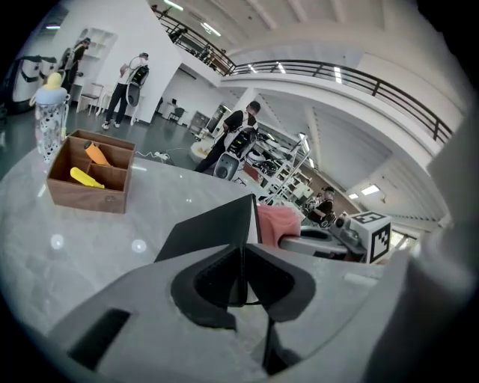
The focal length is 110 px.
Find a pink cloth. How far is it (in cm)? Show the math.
Location: (278, 221)
Endpoints: (279, 206), (279, 240)
Size in the image = 240 - 206 = 34 px
Actual size: about 5.1 cm
Depth = focal length * actual size / size in the image = 110 * 5.1 / 34 = 16.5 cm
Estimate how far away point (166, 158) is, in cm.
184.2
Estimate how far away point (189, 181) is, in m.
0.487
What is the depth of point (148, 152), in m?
1.694
